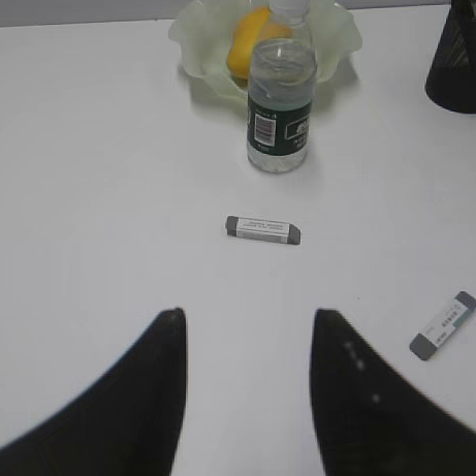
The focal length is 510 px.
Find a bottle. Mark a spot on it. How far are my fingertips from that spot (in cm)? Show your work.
Where the fingertips would meet: pixel (248, 359), depth ≈ 12.0 cm
Bottle: pixel (283, 63), depth ≈ 41.0 cm
Forward = object depth - fingertip depth = 41.0 - 12.0 = 29.0 cm
Right of the fingertips ≈ 3.5 cm
Down from the fingertips ≈ -15.3 cm
Straight-line distance = sqrt(forward^2 + right^2 + down^2) = sqrt(29.0^2 + 3.5^2 + (-15.3)^2) = 33.0 cm
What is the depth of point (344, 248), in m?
0.431
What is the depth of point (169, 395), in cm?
9.8
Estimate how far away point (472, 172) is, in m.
0.490
